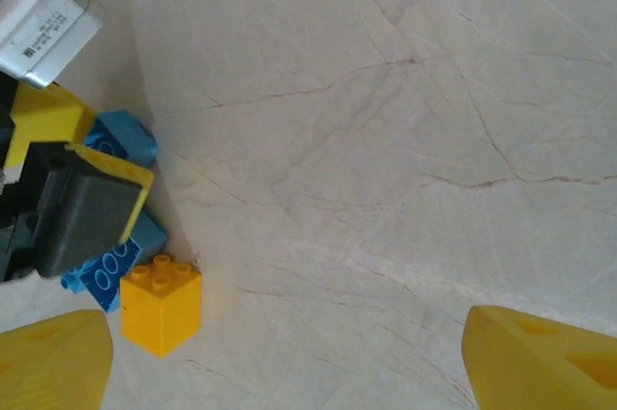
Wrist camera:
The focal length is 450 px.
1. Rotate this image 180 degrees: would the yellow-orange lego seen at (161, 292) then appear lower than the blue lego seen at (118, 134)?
no
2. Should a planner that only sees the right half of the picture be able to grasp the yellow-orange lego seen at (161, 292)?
no
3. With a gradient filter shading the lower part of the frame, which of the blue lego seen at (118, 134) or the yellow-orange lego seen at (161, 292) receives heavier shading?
the yellow-orange lego
